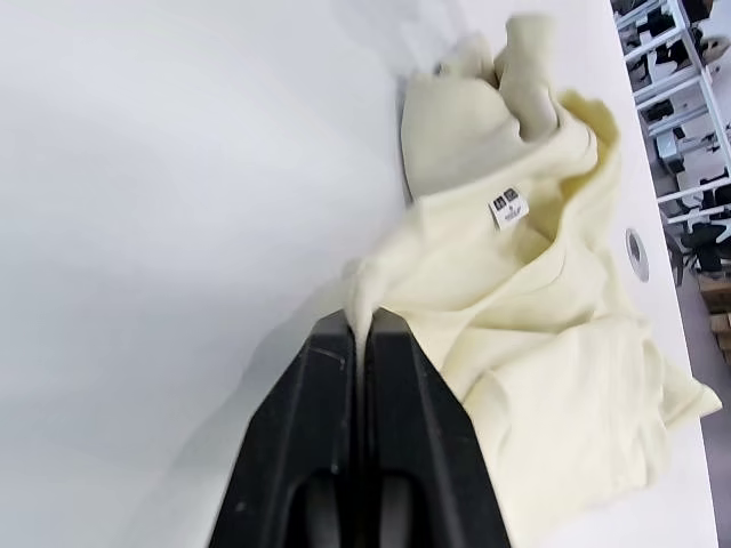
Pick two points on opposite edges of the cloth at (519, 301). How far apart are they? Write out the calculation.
Physical size ≈ 25.3 cm
Edge pixels: (408, 90), (621, 492)
Size in the image = √((621 - 408)² + (492 - 90)²) = 455 px
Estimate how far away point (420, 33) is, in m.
0.189
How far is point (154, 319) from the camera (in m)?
0.088
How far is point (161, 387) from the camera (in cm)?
8.6
